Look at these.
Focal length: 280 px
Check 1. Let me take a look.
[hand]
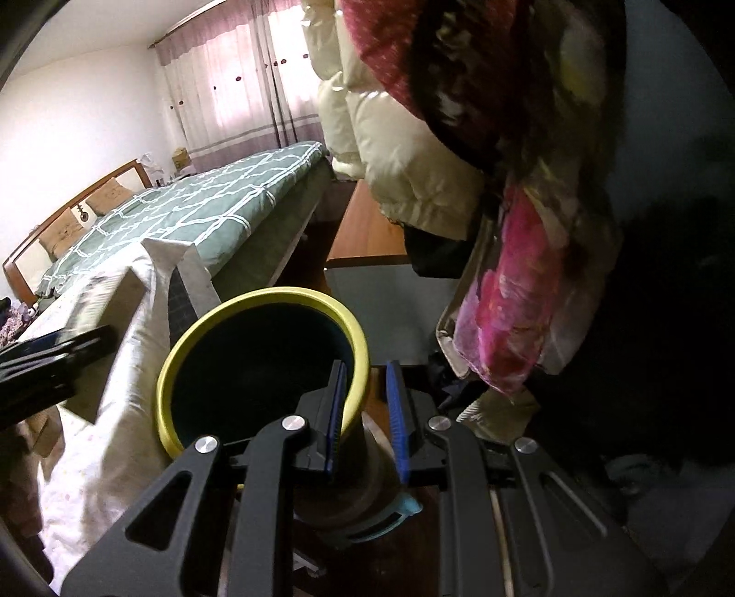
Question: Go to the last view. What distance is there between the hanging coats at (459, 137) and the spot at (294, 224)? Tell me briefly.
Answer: ~1421 mm

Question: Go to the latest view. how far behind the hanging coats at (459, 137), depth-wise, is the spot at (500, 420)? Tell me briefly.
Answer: Around 159 mm deeper.

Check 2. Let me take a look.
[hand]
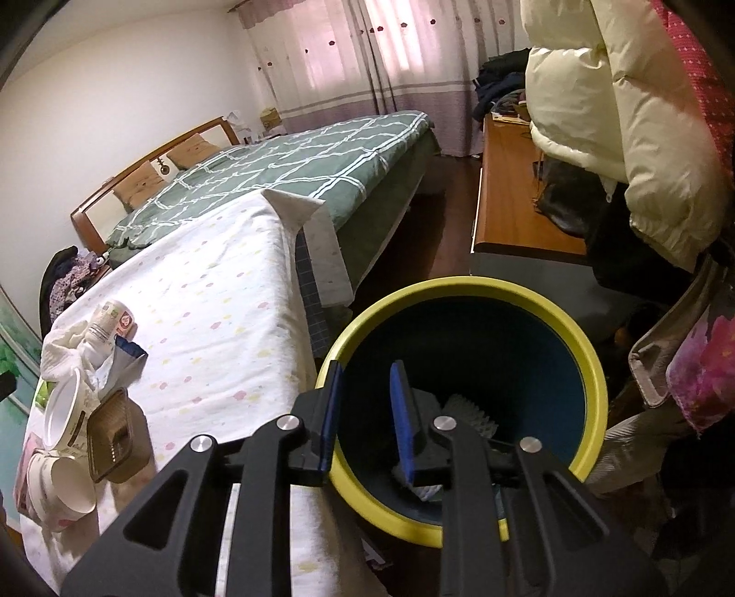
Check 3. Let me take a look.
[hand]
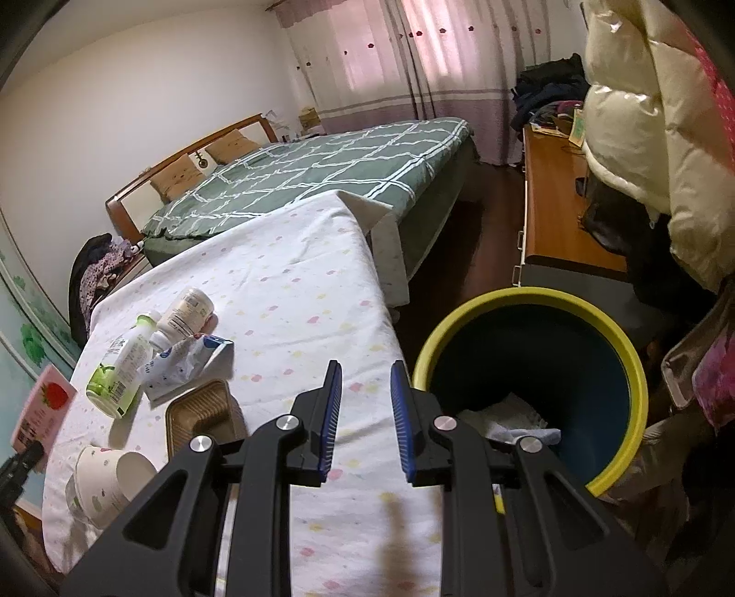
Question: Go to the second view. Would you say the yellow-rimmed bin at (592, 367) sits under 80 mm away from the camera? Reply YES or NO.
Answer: NO

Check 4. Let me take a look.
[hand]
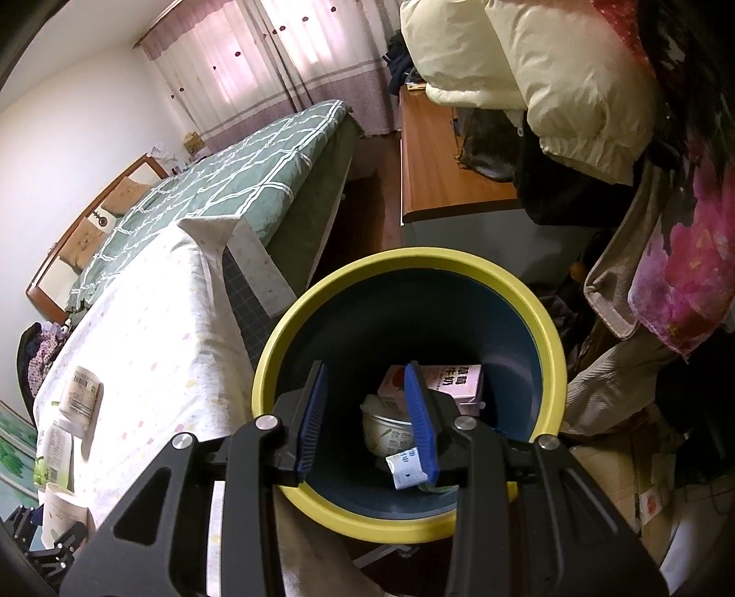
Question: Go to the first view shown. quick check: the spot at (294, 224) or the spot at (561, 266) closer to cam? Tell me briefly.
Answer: The spot at (561, 266), by the look of it.

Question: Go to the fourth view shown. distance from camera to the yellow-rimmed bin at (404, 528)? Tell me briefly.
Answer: I'd say 121 mm.

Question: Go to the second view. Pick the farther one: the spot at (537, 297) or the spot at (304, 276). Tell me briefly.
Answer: The spot at (304, 276).

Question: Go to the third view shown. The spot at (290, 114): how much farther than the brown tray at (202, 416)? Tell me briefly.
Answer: About 2674 mm further away.

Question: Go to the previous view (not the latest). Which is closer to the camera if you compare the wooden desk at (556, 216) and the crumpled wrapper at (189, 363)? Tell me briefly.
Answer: That's the crumpled wrapper.

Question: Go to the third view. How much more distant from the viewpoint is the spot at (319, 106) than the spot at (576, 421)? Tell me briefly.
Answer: Approximately 2535 mm.

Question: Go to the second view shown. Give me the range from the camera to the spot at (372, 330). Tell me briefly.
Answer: Approximately 263 mm.

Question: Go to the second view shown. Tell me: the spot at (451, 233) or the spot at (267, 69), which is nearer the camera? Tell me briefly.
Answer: Pretty sure it's the spot at (451, 233).

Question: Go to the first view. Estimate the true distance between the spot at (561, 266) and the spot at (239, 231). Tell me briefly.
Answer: 1011 mm or so.

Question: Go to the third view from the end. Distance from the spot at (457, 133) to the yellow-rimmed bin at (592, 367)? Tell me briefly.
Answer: Roughly 2706 mm.

